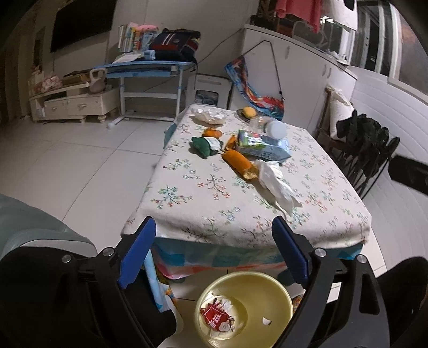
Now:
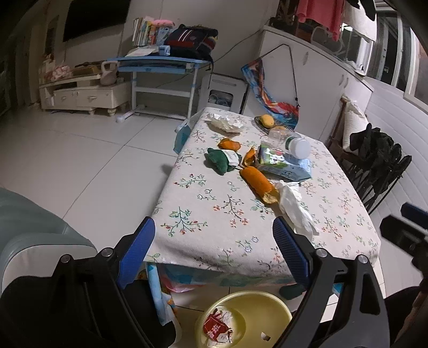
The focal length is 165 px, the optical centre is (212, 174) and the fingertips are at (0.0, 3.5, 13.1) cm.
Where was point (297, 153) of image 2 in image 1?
[273, 133]
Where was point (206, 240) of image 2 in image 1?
[191, 210]
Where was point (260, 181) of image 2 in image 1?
[240, 160]
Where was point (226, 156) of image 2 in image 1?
[208, 142]
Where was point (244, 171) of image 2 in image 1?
[226, 154]
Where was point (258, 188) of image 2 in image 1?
[238, 167]
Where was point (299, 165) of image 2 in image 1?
[277, 145]
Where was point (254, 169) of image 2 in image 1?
[234, 151]
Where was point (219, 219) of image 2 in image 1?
[203, 193]
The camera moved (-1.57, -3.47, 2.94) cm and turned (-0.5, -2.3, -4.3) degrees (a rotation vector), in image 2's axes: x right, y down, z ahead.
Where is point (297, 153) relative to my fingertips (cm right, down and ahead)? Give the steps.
Same point in image 1: (273, 133)
Lens distortion: large, but it has little effect on this depth
With the camera's turn undone = (273, 133) rotated by (0.5, 2.3, 4.3) degrees = (284, 136)
Disparity in y = 136 − 153 = -17 px
Pixels from centre = 136 − 174 = -38 px
Depth = (focal length × move down − pixels from centre × move ahead) / disparity = (165 × (-3.47) − (-38) × 2.94) / (-17) = (-572.55 − (-111.72)) / (-17) = -460.83 / (-17) = 27.1 cm
Right of the camera ≈ 15.4 cm
Down from the camera ≈ -3.7 cm
Offset = (right, down, depth) − fingertips = (15.4, -3.7, 27.1) − (0.0, 3.5, 13.1) = (15.4, -7.2, 14.0) cm
Between the fingers? no
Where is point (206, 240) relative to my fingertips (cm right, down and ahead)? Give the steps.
Same point in image 1: (191, 210)
Lens distortion: too large to triangulate
Depth by eye ≈ 18.9 cm
Right of the camera ≈ -0.8 cm
Down from the camera ≈ 8.1 cm
Offset = (right, down, depth) − fingertips = (-0.8, 8.1, 18.9) − (0.0, 3.5, 13.1) = (-0.8, 4.6, 5.8) cm
Between the fingers? no
